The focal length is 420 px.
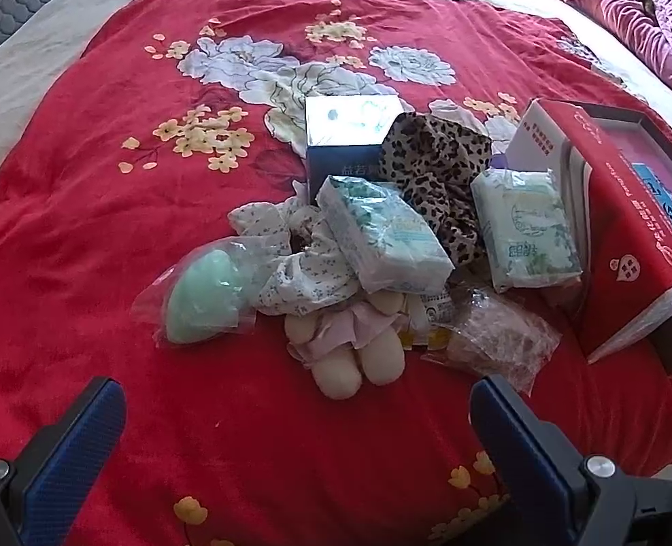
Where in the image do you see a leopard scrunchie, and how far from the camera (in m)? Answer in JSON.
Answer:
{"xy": [441, 177], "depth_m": 0.265}

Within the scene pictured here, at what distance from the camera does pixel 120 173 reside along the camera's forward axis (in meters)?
0.298

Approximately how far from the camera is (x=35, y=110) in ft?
1.185

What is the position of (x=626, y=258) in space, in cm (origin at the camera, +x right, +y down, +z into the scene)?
(18.0, -0.7, 21.2)

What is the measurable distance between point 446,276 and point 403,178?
77 mm

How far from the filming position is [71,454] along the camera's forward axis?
0.074 m

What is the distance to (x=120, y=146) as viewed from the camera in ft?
1.053

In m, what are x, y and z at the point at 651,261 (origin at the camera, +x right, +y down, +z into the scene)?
(0.189, -0.005, 0.198)

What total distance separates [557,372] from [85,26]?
0.773 m

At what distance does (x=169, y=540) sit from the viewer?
0.565 ft

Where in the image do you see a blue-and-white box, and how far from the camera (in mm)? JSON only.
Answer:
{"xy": [345, 137], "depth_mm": 268}

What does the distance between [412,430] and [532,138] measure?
22.6 centimetres

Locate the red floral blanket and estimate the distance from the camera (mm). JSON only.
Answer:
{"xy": [101, 205], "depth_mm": 273}

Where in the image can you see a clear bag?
[204, 296]

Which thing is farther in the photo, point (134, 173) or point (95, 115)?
point (95, 115)

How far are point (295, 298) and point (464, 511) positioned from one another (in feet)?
0.546

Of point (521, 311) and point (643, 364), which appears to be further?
point (643, 364)

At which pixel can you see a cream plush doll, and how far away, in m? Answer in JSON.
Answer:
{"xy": [353, 347], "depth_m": 0.217}

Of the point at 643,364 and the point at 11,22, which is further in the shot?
the point at 11,22

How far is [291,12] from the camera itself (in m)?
0.512

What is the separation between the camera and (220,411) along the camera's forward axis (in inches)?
8.24

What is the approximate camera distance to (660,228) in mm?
214
